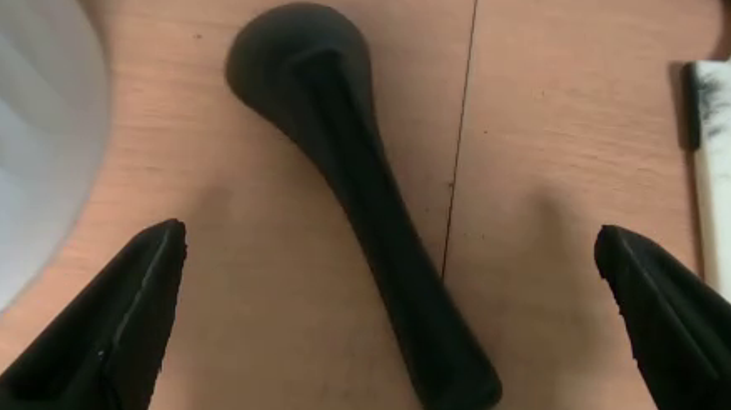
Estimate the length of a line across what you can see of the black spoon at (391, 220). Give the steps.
Physical size ≈ 13.5 cm
Endpoints: (266, 12), (499, 399)
Size in the image = √((499 − 266)² + (399 − 12)²) = 452 px
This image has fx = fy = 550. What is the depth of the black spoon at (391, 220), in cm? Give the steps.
Depth = focal length × physical size ÷ size in the image = 550 × 13.5 ÷ 452 = 16.4 cm
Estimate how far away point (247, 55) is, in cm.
16.6
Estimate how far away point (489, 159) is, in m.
0.18
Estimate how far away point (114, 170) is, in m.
0.17
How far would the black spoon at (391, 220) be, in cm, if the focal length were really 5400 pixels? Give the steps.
Depth = focal length × physical size ÷ size in the image = 5400 × 13.5 ÷ 452 = 161.3 cm
